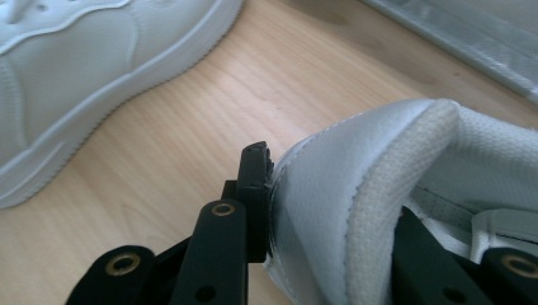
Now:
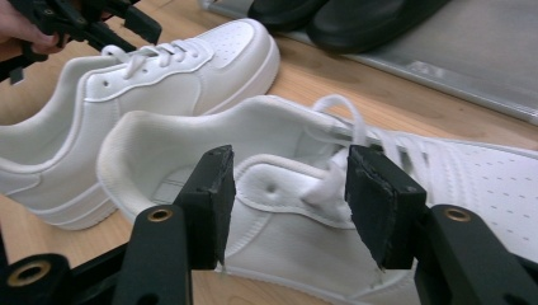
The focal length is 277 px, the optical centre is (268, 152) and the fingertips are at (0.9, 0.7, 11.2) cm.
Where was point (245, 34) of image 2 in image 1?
out of view
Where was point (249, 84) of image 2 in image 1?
[206, 20]
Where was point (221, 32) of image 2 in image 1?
out of view
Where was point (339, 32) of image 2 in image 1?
out of view
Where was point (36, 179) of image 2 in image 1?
out of view
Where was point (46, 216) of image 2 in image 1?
out of view
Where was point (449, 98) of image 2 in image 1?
[446, 57]
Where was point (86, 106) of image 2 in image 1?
out of view
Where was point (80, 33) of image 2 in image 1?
out of view
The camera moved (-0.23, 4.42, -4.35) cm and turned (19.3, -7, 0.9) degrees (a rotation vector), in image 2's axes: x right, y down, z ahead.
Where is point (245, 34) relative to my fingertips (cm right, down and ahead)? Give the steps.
In image 1: out of view, so can't triangulate
Estimated depth ≈ 27.3 cm
Right of the camera = (x - centre x) · depth / focal length = (245 - 268) · 27.3 / 277 = -2.3 cm
Down from the camera = (y - centre y) · depth / focal length = (34 - 152) · 27.3 / 277 = -11.6 cm
Offset = (right, down, depth) - fingertips = (-2.3, -11.6, 27.3) - (0.9, 0.7, 11.2) = (-3.2, -12.3, 16.1) cm
Between the fingers? no
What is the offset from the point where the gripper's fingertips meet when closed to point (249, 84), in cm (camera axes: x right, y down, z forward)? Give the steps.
In image 1: (206, 20)
Lens distortion: small
Without the rotation = (206, 20) rotated by (-19.3, 7, -0.9) degrees = (244, 124)
Parallax in y = 124 - 84 = 40 px
Pixels from centre = 124 - 152 = -28 px
Depth = (focal length · move down - pixels from centre · move ahead) / parallax = (277 · 4.42 - (-28) · (-4.35)) / 40 = (1224.34 - 121.8) / 40 = 1102.54 / 40 = 27.6 cm
Right of the camera = (x - centre x) · depth / focal length = (249 - 268) · 27.6 / 277 = -1.9 cm
Down from the camera = (y - centre y) · depth / focal length = (84 - 152) · 27.6 / 277 = -6.8 cm
Offset = (right, down, depth) - fingertips = (-1.9, -6.8, 27.6) - (0.9, 0.7, 11.2) = (-2.8, -7.5, 16.4) cm
Between the fingers? no
